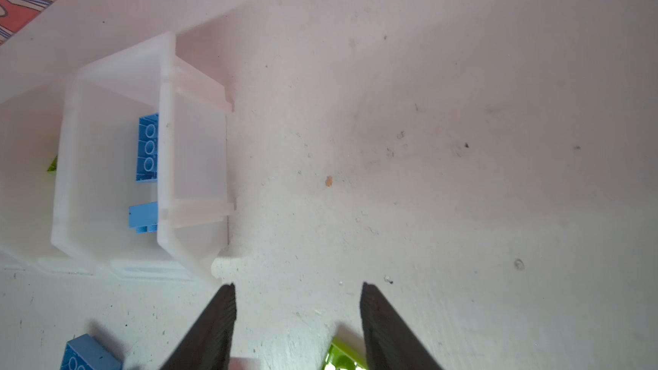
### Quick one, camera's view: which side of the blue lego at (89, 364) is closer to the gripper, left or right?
Right

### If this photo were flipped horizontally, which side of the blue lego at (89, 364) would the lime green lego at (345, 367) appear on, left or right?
Left

